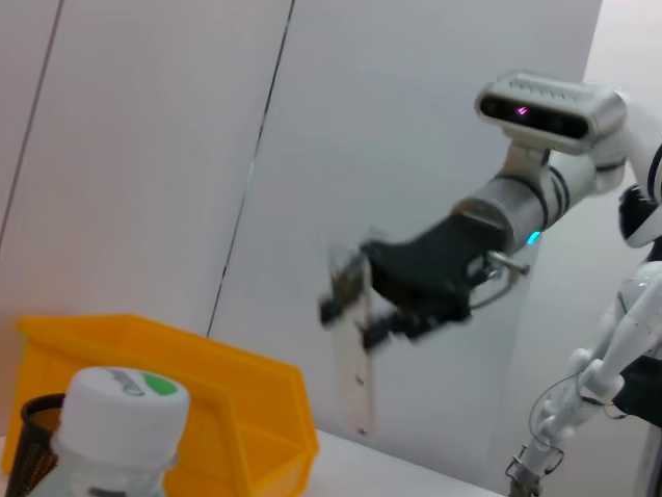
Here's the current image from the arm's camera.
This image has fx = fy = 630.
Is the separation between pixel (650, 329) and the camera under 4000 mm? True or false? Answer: true
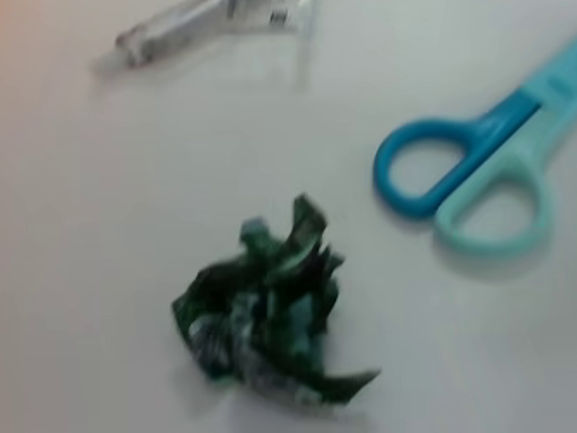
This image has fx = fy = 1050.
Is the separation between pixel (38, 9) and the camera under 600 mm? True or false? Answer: true
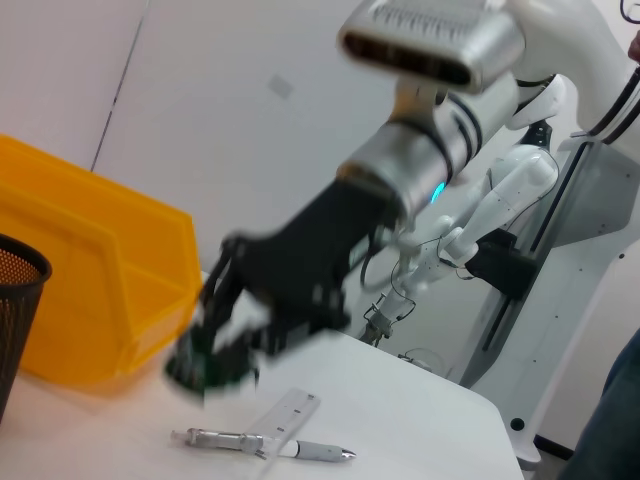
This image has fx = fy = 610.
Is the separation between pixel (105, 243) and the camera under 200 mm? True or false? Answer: false
